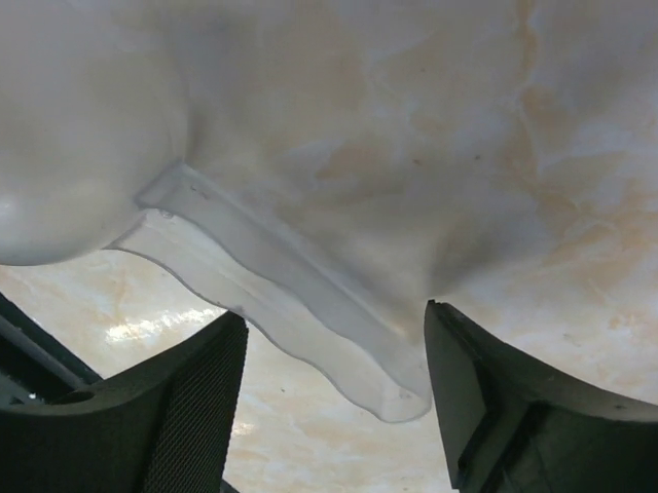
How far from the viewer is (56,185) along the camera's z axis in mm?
134

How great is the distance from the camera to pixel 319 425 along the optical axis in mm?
226

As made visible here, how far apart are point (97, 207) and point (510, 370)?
4.93 inches

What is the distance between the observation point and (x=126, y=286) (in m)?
0.163

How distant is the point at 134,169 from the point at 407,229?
8.2 centimetres

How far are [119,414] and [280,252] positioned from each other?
8.7 centimetres

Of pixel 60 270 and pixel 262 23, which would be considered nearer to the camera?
pixel 262 23

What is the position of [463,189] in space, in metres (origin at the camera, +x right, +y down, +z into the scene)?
(0.038, -0.016, 0.126)

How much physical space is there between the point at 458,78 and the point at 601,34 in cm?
3.2

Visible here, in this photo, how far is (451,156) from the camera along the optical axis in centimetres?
11.9

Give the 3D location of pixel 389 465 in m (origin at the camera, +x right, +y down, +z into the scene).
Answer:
(0.035, 0.126, 0.254)

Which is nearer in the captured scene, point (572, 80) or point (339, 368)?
point (572, 80)

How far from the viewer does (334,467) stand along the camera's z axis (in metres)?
0.261

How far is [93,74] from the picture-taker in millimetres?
110

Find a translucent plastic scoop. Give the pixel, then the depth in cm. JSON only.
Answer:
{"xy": [287, 298], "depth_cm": 16.2}

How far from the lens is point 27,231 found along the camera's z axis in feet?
0.484

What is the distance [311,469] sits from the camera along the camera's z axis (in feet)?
0.868

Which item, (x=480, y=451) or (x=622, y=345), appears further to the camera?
(x=622, y=345)
